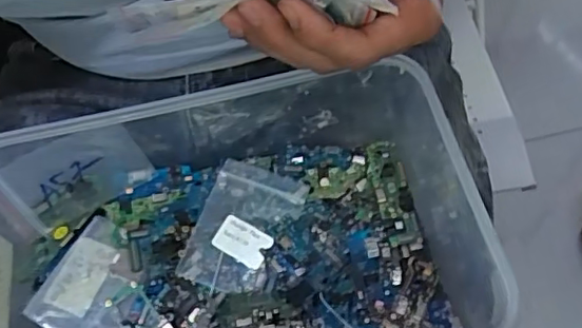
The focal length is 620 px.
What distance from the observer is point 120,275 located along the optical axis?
1.115 ft

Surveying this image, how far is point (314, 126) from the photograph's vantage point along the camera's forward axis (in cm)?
38.5

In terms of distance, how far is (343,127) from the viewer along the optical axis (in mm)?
400

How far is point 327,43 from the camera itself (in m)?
0.279

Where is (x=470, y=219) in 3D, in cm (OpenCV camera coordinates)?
(10.7, 3.3, 36.8)

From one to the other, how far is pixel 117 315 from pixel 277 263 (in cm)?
8.9

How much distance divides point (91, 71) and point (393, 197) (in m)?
0.225

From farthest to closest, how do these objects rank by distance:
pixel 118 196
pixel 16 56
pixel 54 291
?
pixel 16 56
pixel 118 196
pixel 54 291

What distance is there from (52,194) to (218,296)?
10.9cm

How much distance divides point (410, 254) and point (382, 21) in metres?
0.140

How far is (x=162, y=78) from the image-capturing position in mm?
426

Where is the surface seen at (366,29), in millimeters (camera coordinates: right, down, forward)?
(36, -64, 287)

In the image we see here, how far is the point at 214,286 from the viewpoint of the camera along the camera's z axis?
0.341 m

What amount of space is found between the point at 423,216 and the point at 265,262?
0.099 m

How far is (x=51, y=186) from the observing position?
345 mm

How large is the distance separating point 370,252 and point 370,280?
0.68 inches

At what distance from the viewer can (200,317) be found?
0.333 metres

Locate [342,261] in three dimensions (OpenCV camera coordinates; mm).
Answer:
(29, 55, 354)

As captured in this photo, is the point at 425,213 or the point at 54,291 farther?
the point at 425,213

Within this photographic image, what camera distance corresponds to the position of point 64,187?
348mm

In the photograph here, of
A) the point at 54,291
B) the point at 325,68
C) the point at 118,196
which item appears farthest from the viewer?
the point at 118,196

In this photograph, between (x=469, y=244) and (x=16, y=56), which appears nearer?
(x=469, y=244)
